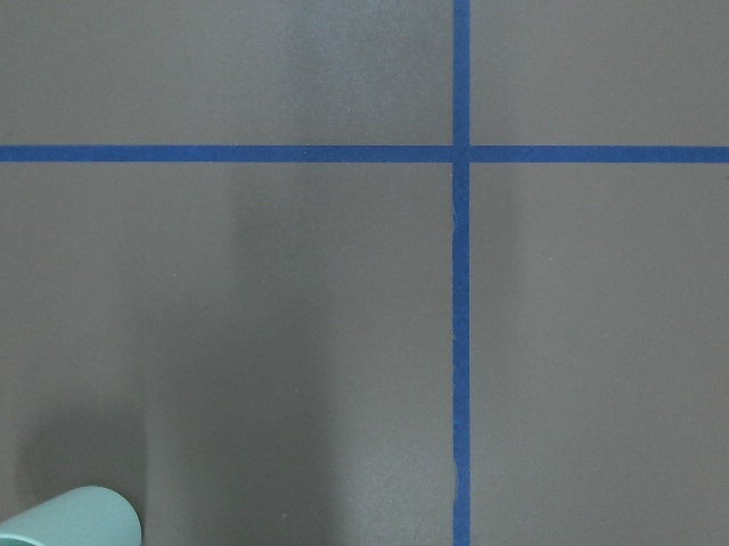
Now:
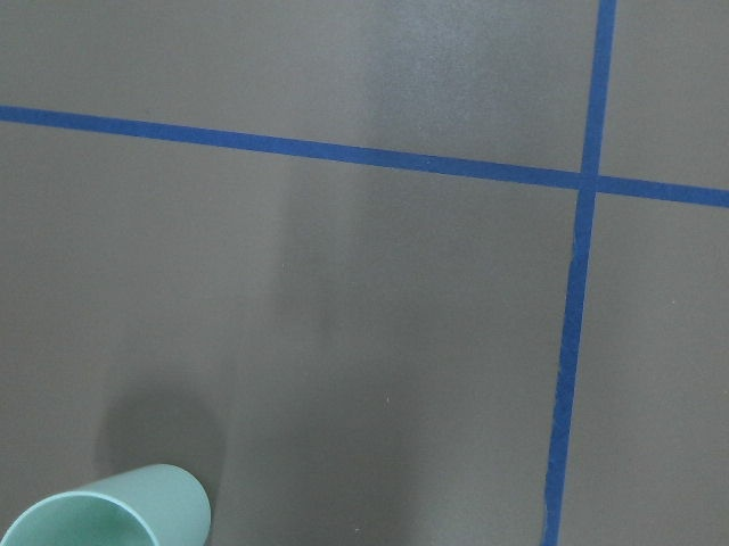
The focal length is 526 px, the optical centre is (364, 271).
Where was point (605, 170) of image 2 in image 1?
[475, 139]
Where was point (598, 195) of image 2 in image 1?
[472, 165]
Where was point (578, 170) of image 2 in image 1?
[450, 142]
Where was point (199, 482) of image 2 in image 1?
[125, 499]
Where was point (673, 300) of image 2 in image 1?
[551, 257]
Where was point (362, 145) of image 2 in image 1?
[237, 143]
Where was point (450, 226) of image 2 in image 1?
[335, 214]
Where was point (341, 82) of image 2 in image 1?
[206, 81]
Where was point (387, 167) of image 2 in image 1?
[265, 163]
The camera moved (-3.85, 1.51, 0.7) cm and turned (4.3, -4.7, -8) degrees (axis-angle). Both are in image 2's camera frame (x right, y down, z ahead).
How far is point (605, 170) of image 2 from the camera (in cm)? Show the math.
In image 1: (475, 139)
Lens distortion: small
Corrected for the turn = (475, 139) rotated by (-4.3, 4.7, 8) degrees = (534, 197)
Shift in x = 534 - 605 = -71 px
Pixels from centre = 534 - 364 = 170 px
Depth = (focal length · move right - pixels from centre · move ahead) / shift = (526 · (-3.85) - 170 · 0.7) / (-71) = (-2025.1 - 119) / (-71) = -2144.1 / (-71) = 30.2 cm
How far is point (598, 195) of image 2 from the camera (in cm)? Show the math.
In image 1: (472, 165)
Lens distortion: small
Corrected for the turn = (472, 165) rotated by (-4.3, 4.7, 8) degrees = (527, 223)
Shift in x = 527 - 598 = -71 px
Pixels from centre = 527 - 364 = 163 px
Depth = (focal length · move right - pixels from centre · move ahead) / shift = (526 · (-3.85) - 163 · 0.7) / (-71) = (-2025.1 - 114.1) / (-71) = -2139.2 / (-71) = 30.1 cm
